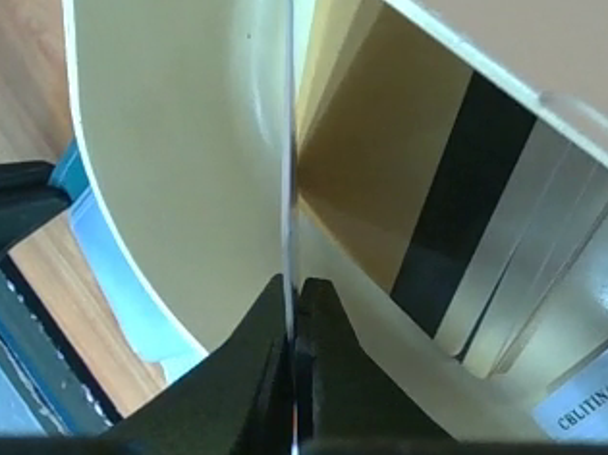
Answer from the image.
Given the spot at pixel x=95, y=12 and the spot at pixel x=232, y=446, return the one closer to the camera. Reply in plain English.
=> Out of the spot at pixel x=95, y=12 and the spot at pixel x=232, y=446, closest to the camera is the spot at pixel x=232, y=446.
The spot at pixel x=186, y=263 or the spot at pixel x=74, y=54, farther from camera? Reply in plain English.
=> As for the spot at pixel x=186, y=263 and the spot at pixel x=74, y=54, the farther away is the spot at pixel x=186, y=263.
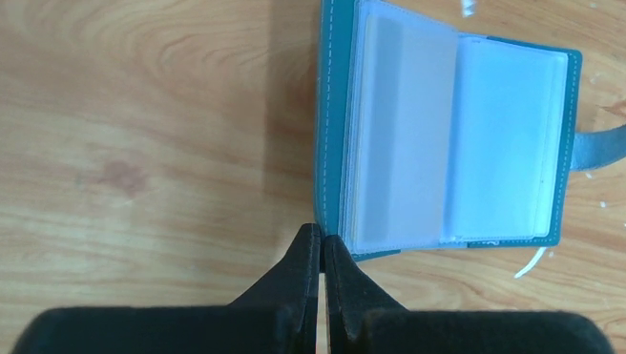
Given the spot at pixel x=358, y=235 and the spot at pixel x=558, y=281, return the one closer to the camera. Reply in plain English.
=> Out of the spot at pixel x=358, y=235 and the spot at pixel x=558, y=281, closest to the camera is the spot at pixel x=358, y=235.
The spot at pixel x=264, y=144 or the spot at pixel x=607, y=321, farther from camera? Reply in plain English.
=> As for the spot at pixel x=264, y=144 and the spot at pixel x=607, y=321, the farther away is the spot at pixel x=607, y=321.
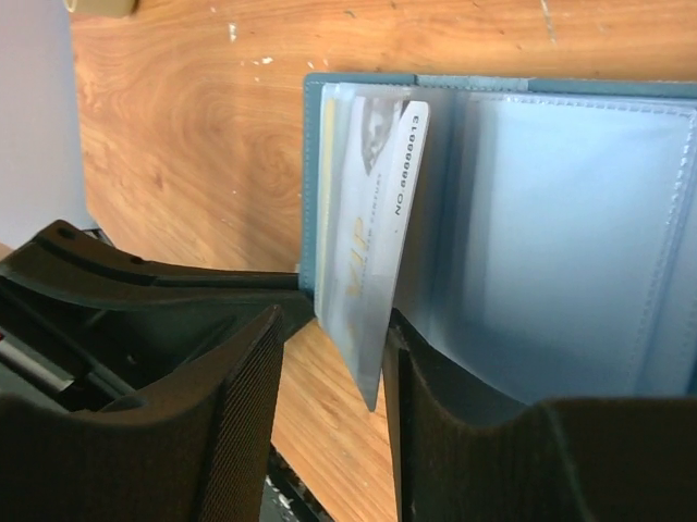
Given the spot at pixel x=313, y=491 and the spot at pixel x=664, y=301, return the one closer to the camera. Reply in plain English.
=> Out of the spot at pixel x=313, y=491 and the spot at pixel x=664, y=301, closest to the camera is the spot at pixel x=664, y=301.
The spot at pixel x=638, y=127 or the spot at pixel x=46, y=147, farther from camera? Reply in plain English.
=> As for the spot at pixel x=638, y=127 and the spot at pixel x=46, y=147, the farther away is the spot at pixel x=46, y=147.
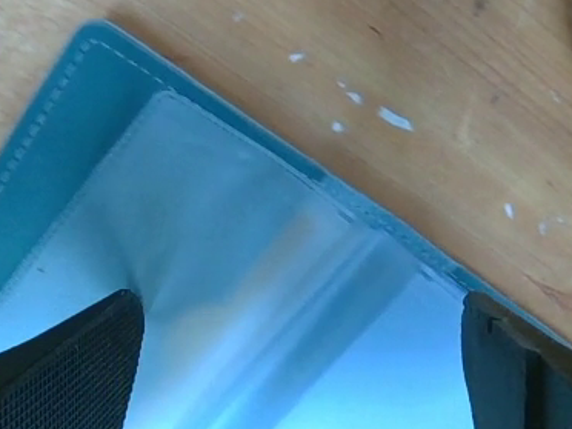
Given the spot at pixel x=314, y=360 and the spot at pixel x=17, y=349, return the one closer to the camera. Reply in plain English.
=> Out of the spot at pixel x=314, y=360 and the spot at pixel x=17, y=349, closest to the camera is the spot at pixel x=17, y=349.
